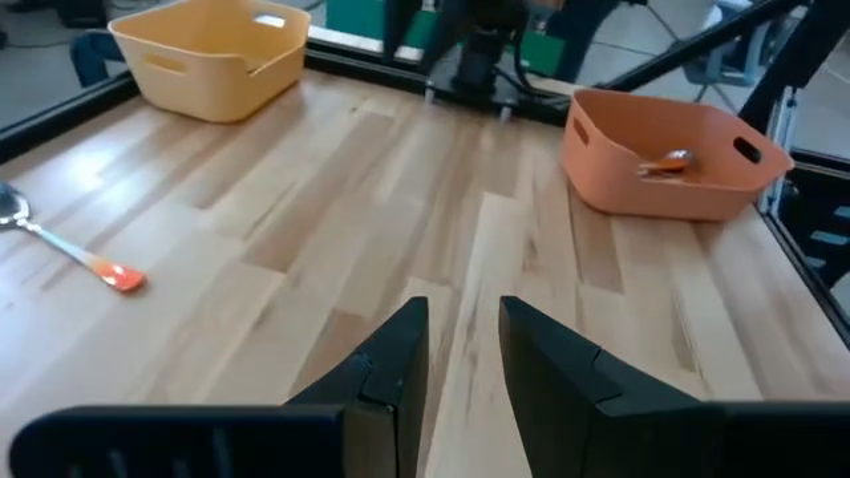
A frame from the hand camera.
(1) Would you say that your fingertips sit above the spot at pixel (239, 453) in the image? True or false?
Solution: true
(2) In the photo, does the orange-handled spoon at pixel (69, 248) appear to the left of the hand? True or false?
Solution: true
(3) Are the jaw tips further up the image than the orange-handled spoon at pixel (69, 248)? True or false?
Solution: false
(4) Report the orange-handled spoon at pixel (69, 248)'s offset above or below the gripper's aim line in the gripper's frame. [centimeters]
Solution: 5.4 down
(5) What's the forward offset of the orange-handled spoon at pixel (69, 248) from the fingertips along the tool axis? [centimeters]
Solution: 19.0
